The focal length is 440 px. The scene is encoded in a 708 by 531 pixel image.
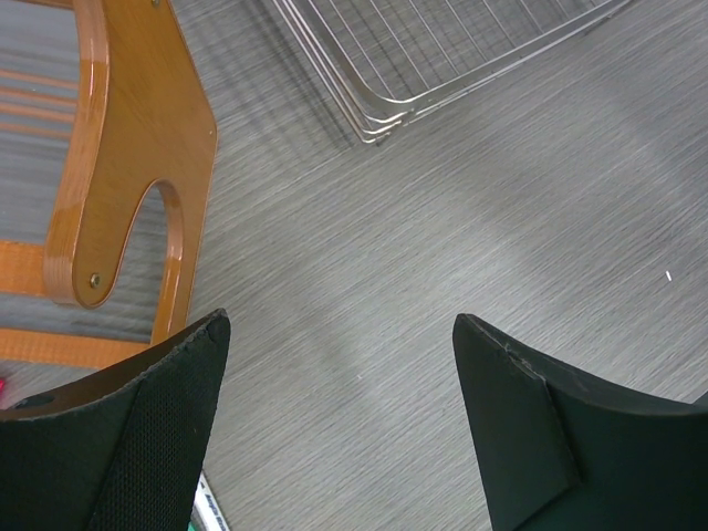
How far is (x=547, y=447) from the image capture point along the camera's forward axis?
8.2 centimetres

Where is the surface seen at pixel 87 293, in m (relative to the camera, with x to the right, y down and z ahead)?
(-0.103, 0.010, 0.165)

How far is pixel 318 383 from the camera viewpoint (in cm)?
32.3

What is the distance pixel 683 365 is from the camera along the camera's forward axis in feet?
1.19

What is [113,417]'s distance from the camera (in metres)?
0.07

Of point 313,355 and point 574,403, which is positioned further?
point 313,355

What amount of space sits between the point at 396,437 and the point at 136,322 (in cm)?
20.8

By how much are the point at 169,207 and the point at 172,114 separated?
0.06m

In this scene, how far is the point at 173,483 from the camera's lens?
10.0cm

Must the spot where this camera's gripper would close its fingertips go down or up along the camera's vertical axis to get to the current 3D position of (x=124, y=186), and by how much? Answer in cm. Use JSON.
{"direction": "up", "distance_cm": 5.3}

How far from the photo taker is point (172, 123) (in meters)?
0.23

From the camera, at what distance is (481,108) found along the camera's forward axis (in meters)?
0.38

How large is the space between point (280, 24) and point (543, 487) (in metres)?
0.39

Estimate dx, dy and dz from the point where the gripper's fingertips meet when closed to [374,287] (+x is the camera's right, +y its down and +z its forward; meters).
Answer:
(0.018, -0.003, 0.190)

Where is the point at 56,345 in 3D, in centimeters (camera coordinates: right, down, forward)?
(-19.5, 5.1, 28.1)

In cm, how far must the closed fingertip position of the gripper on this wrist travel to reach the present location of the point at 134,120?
12.9

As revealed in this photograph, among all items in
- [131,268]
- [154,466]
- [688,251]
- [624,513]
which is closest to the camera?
[624,513]

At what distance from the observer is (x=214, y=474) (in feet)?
1.00

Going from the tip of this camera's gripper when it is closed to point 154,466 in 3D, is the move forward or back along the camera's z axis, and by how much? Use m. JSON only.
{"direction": "back", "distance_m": 0.060}

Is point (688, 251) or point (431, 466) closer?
point (431, 466)

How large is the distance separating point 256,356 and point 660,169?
1.274 ft

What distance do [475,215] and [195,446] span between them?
0.975 feet

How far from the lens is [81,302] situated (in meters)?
0.16

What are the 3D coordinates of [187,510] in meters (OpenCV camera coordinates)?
(-0.043, 0.062, 0.109)

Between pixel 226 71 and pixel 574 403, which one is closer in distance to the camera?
pixel 574 403

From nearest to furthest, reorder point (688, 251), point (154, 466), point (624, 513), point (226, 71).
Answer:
point (624, 513) → point (154, 466) → point (226, 71) → point (688, 251)

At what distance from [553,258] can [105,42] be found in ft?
1.11
